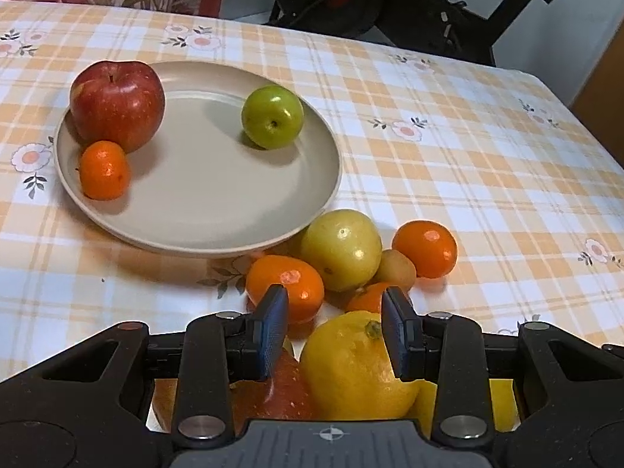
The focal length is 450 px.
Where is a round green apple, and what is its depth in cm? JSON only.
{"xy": [272, 117], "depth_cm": 30.4}
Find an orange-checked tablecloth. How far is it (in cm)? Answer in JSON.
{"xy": [520, 169], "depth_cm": 42.9}
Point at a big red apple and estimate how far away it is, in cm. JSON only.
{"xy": [117, 105], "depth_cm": 23.9}
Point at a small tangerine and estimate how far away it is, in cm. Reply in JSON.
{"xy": [104, 170], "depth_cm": 23.1}
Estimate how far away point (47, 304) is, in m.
0.195
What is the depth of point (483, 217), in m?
0.353
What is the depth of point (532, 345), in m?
0.086
